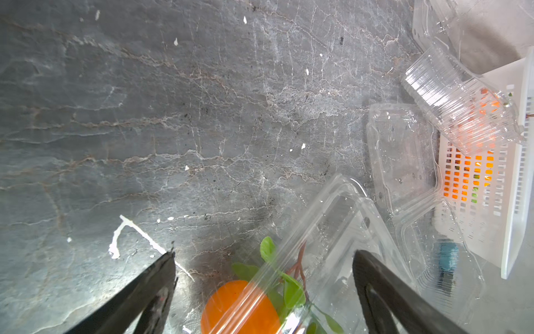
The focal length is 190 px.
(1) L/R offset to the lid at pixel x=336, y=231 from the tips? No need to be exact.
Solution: Roughly 9cm to the right for the lid at pixel x=336, y=231.
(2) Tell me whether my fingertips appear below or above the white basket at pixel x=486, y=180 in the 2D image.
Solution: The fingertips appear below the white basket at pixel x=486, y=180 in the 2D image.
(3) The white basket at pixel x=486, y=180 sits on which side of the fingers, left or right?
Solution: Right for the white basket at pixel x=486, y=180.
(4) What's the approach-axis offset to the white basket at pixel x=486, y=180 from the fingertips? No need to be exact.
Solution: I'd say 20cm.
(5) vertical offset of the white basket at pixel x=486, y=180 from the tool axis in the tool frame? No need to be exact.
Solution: The up/down move of the end effector in its own frame that lines it up with the white basket at pixel x=486, y=180 is 8cm down.
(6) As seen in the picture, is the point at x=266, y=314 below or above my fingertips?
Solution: The point at x=266, y=314 appears below the fingertips in the picture.
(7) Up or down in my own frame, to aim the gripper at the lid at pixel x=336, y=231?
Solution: In the gripper's frame, the vertical direction toward the lid at pixel x=336, y=231 is down.
